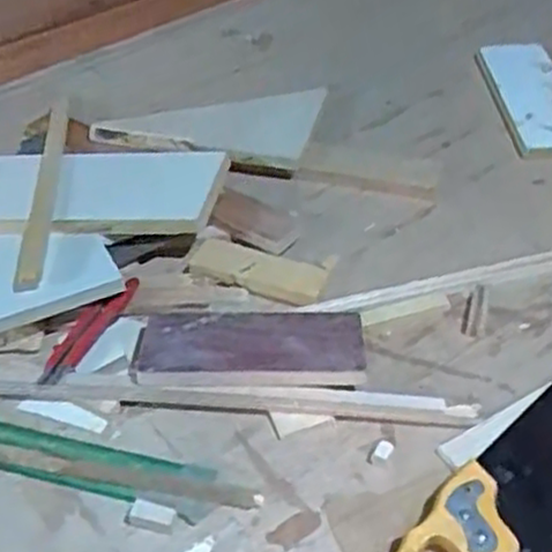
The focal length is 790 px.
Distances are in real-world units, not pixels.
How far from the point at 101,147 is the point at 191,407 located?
17.54 inches

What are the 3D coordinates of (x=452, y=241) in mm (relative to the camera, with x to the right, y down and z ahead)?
(202, -39, 904)

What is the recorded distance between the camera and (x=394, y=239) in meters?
0.92

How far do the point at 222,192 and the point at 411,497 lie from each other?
1.443 feet

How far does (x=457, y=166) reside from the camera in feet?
3.36

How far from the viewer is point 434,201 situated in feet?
3.18

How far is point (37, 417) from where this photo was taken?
2.466 feet

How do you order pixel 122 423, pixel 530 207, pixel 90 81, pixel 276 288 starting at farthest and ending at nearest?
pixel 90 81 → pixel 530 207 → pixel 276 288 → pixel 122 423

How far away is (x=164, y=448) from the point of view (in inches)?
28.14

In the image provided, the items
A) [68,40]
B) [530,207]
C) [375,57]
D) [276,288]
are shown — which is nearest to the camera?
[276,288]

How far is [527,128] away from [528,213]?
16.2 cm

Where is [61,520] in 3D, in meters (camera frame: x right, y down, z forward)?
(-0.181, 0.207, 0.669)

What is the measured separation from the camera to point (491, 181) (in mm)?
995

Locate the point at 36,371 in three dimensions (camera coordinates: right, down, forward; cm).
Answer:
(-23.4, 9.3, 77.4)

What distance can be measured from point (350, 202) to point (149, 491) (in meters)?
0.45

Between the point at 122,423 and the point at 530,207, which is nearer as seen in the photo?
the point at 122,423

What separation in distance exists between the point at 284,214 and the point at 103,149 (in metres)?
0.27

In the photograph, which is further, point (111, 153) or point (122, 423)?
point (111, 153)

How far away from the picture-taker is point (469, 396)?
742mm

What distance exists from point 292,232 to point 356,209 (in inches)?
3.82

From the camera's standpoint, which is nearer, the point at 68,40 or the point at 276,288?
the point at 276,288

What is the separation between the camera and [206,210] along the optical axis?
2.953 feet

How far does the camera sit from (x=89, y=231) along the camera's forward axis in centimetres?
88.4
